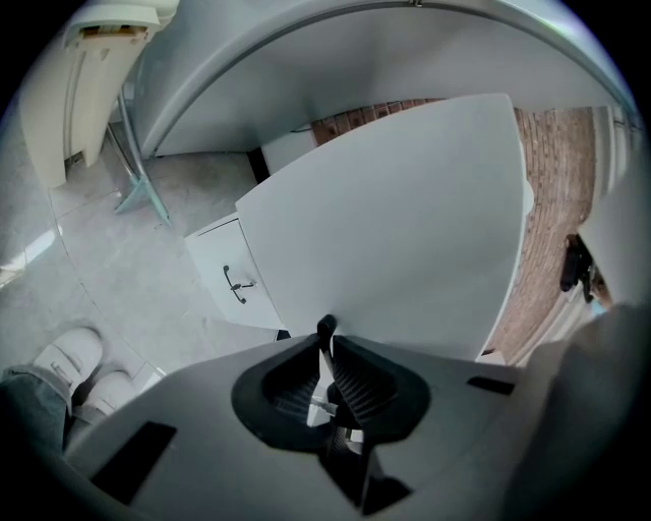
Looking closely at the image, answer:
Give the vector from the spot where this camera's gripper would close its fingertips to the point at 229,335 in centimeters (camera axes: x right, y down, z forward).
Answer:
(-36.9, 23.5, 37.4)

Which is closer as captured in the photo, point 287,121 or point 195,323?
point 195,323

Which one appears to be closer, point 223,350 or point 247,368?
point 247,368

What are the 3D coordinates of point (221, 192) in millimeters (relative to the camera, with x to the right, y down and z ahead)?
(-417, -262, 515)

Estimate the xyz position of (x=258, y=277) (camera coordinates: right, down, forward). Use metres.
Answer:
(-0.148, 0.042, 0.321)

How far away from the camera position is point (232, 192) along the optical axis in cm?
57.3

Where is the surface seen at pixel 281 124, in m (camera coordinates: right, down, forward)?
(-0.178, -0.533, 0.483)

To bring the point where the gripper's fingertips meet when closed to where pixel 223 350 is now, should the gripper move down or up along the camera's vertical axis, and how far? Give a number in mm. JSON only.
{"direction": "down", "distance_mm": 279}

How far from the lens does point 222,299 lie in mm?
419

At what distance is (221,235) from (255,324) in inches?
10.68

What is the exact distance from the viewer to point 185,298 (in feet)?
1.170

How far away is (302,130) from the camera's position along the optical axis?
1.948ft

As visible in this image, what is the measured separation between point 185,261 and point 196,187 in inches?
9.89

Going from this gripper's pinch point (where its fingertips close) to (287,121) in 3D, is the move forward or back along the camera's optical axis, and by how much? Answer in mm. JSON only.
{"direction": "forward", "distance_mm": 359}

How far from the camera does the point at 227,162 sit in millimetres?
534

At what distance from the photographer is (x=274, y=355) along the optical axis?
0.071 meters

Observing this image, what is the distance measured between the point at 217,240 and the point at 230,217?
0.080 meters

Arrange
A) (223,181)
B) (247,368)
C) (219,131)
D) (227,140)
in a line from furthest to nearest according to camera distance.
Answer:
(223,181) → (227,140) → (219,131) → (247,368)

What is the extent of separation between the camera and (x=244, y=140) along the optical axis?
513mm

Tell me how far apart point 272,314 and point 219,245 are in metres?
0.214

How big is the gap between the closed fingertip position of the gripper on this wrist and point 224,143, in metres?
0.730

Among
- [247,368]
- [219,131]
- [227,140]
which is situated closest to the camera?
[247,368]

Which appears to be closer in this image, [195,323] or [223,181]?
[195,323]

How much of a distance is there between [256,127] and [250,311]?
2.123 ft

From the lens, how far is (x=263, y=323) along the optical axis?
0.397 metres

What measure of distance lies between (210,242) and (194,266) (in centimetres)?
15.4

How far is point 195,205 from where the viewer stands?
0.405 meters
